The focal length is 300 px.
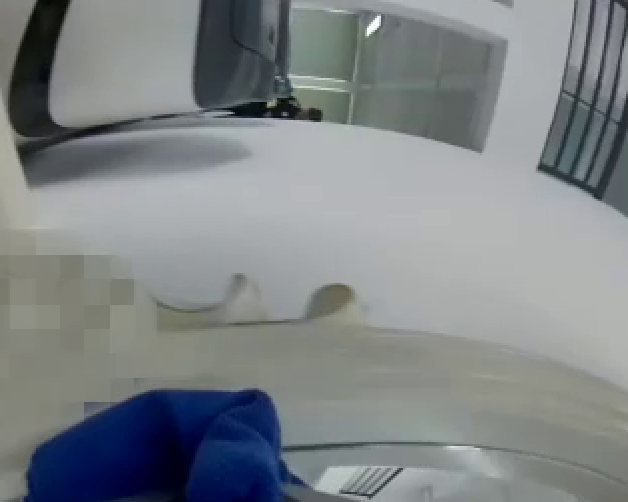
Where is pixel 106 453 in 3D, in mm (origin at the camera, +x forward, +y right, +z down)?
(72, -70, 69)

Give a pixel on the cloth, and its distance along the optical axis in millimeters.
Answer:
[208, 483], 61 millimeters

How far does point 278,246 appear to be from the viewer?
0.300 m

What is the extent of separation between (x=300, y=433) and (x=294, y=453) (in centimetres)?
1.2

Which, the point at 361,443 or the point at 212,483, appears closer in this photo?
the point at 212,483

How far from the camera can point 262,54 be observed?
52.8 centimetres

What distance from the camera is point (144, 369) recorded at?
104mm

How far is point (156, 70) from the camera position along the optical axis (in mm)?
427

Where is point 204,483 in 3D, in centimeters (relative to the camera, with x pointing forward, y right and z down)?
(6.1, -2.7, 6.2)

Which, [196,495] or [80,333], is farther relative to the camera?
[80,333]

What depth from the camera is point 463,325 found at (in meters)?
0.235

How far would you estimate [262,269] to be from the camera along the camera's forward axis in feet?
0.845

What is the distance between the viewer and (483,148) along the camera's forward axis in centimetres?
213.1

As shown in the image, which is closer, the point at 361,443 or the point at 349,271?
the point at 361,443

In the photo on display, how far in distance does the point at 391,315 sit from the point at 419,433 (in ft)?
0.360

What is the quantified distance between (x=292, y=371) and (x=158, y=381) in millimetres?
55

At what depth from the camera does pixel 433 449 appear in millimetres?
128

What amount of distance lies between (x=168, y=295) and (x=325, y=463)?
0.161m
